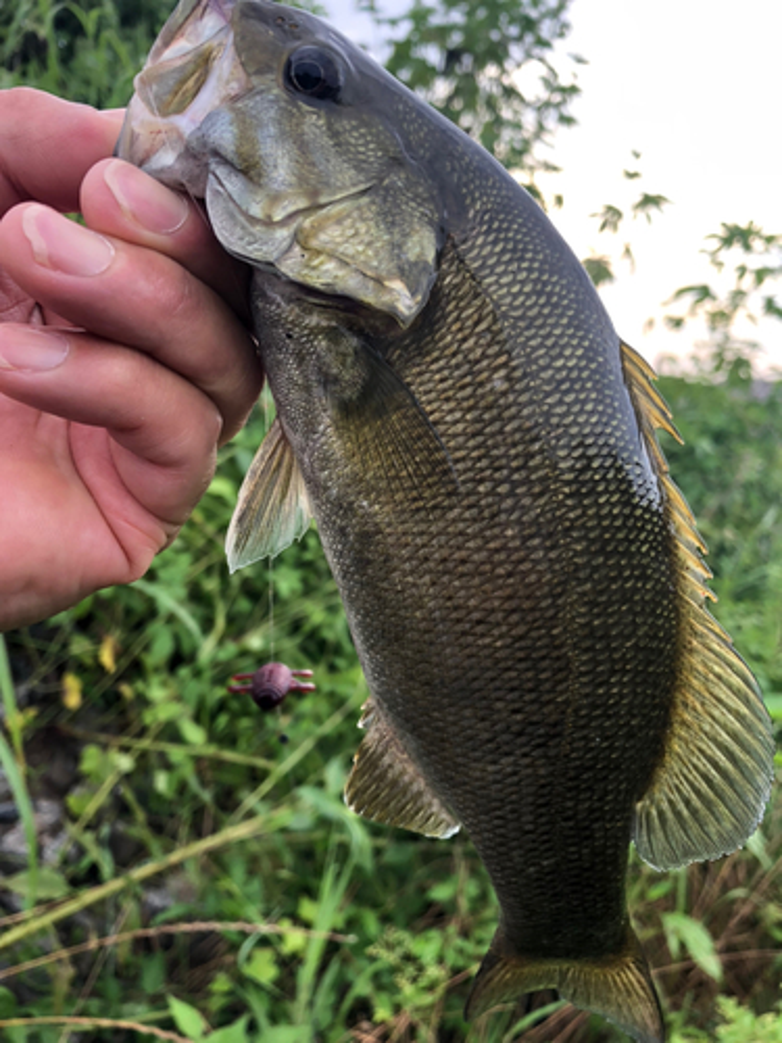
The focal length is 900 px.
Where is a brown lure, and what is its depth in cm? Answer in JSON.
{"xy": [272, 685], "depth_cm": 23.0}
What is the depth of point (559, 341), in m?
0.18
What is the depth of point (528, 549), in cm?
18.2
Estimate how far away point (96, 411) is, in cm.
18.0
